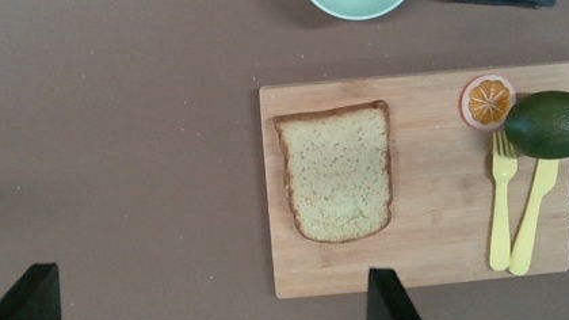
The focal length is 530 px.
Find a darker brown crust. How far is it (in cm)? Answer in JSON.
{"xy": [380, 106], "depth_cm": 53.3}
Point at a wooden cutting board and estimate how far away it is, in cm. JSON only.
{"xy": [434, 242], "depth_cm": 57.2}
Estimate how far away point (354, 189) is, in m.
0.54
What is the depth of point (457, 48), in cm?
54.2
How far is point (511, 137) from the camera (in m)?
0.52
